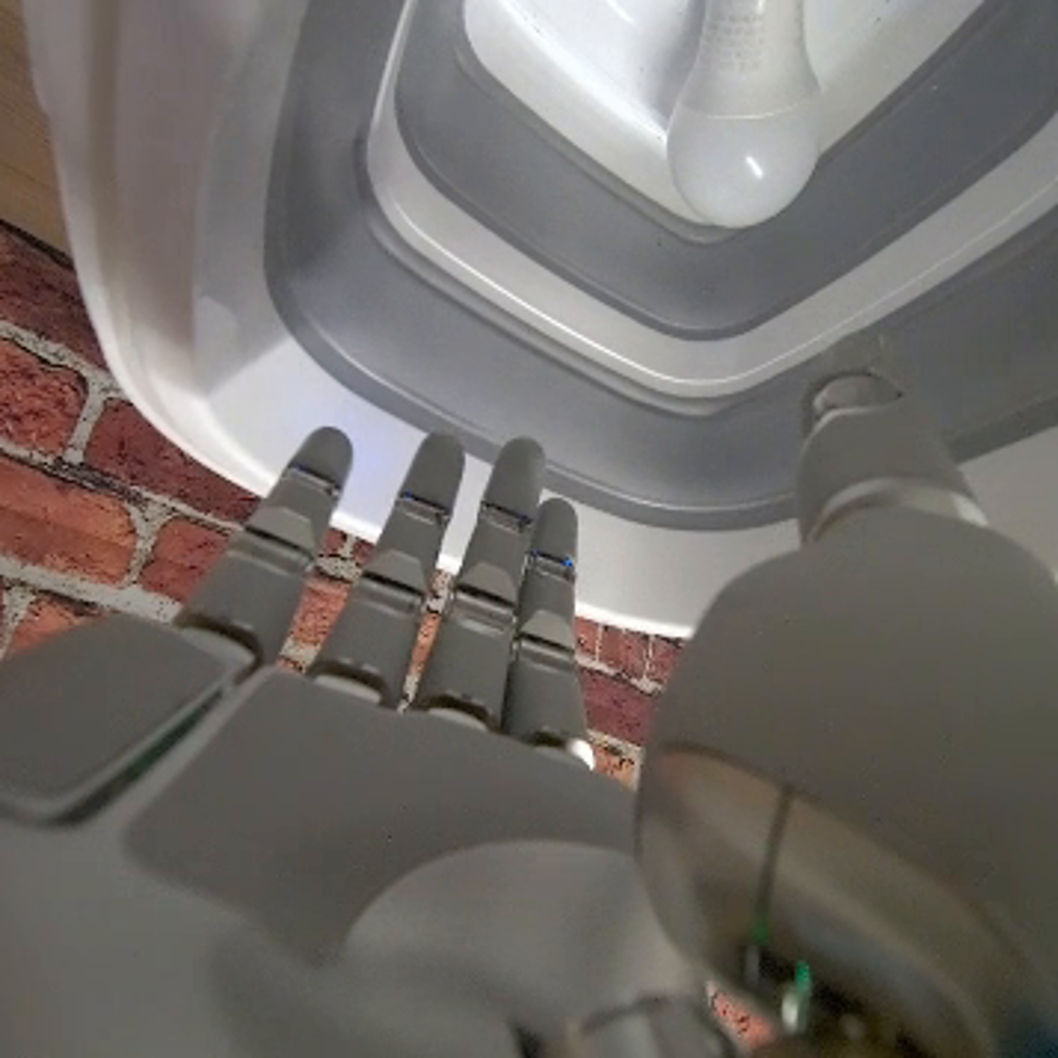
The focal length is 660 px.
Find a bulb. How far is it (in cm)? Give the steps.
Position in the image: (745, 140)
Edges: (674, 112), (813, 112)
Span in the image = 813 - 674 = 139 px
Real span ≈ 4.9 cm
Depth = focal length × real span / span in the image = 660 × 4.9 / 139 = 23.3 cm
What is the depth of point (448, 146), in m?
0.24
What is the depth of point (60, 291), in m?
0.45
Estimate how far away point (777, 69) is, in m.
0.22
